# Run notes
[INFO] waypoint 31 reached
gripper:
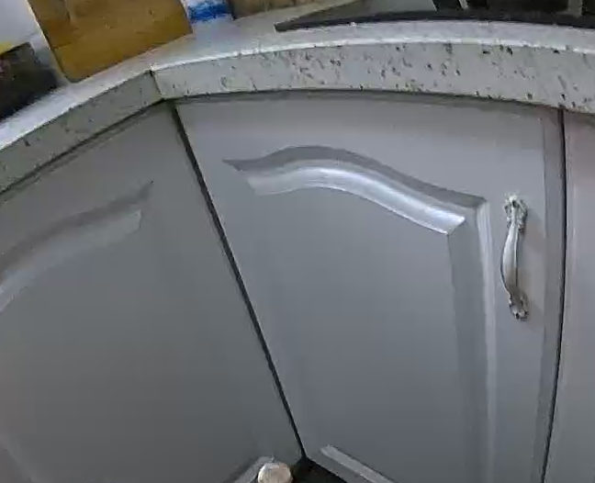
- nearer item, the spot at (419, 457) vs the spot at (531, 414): the spot at (531, 414)
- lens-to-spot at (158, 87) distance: 619 millimeters
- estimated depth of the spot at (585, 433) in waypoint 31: 454 millimeters
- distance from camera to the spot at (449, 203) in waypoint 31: 458 millimeters
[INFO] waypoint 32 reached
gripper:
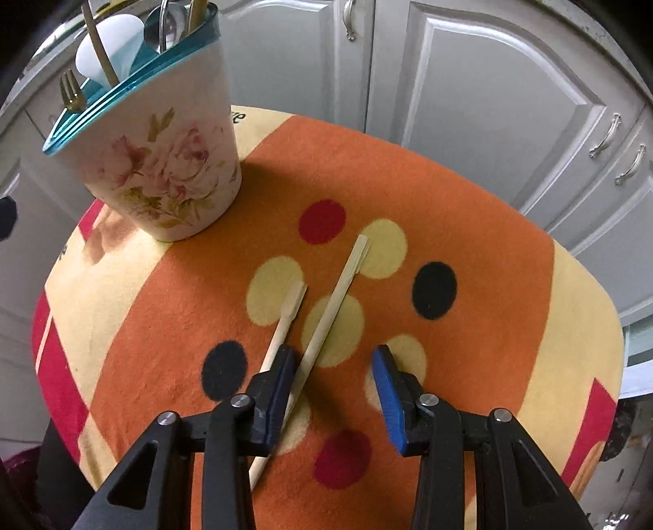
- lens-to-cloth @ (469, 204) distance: 166 millimeters
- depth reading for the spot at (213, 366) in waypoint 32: 131 millimeters
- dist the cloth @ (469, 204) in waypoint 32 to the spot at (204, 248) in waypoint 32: 200 millimeters
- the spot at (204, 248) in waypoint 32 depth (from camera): 158 millimeters
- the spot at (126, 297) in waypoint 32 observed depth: 147 millimeters
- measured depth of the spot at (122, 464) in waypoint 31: 694 millimeters
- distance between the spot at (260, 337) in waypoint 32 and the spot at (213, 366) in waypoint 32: 34 millimeters
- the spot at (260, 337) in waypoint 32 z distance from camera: 137 millimeters
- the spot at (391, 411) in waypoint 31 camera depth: 683 millimeters
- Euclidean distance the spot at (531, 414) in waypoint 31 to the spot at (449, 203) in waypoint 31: 219 millimeters
